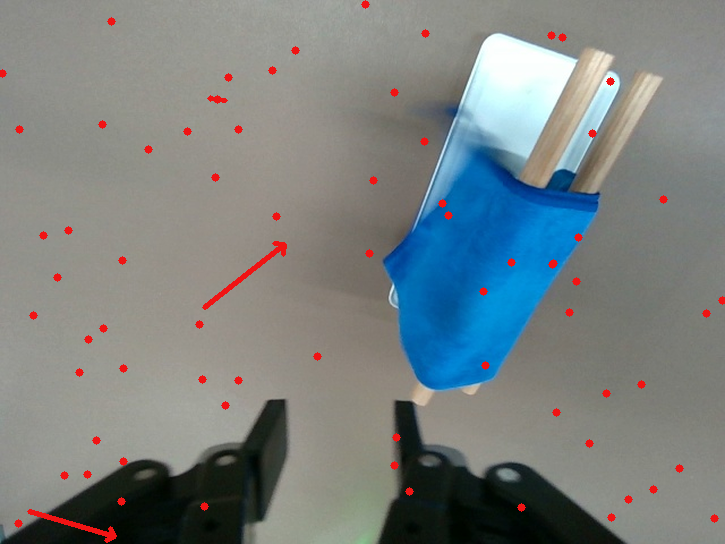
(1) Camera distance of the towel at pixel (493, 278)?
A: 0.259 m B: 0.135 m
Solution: A
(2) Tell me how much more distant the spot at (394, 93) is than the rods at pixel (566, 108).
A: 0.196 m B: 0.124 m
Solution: B
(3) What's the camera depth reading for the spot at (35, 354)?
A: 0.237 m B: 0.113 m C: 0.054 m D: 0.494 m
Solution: D
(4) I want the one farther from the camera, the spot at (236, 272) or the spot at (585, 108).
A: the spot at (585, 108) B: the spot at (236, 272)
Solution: B
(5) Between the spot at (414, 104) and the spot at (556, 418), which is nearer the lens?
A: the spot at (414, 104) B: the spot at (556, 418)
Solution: A
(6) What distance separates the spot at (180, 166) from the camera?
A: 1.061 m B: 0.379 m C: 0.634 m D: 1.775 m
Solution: B
